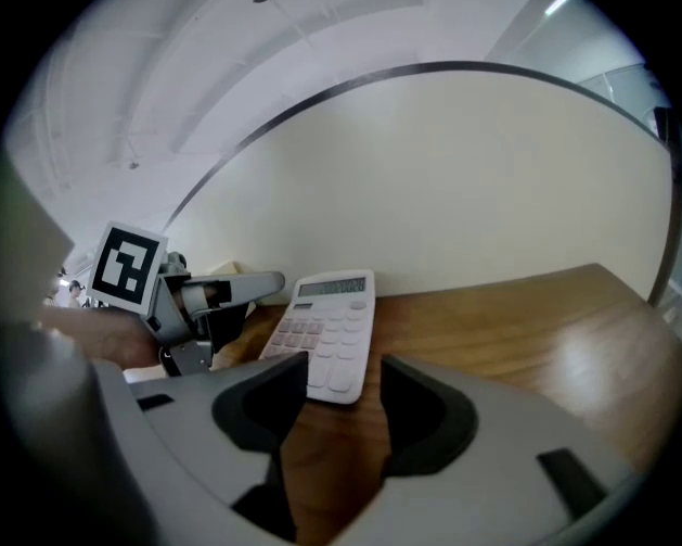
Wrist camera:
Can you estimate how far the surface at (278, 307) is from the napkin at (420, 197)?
Not visible.
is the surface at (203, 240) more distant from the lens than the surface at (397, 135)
Yep.
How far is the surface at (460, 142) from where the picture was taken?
4.5 inches.
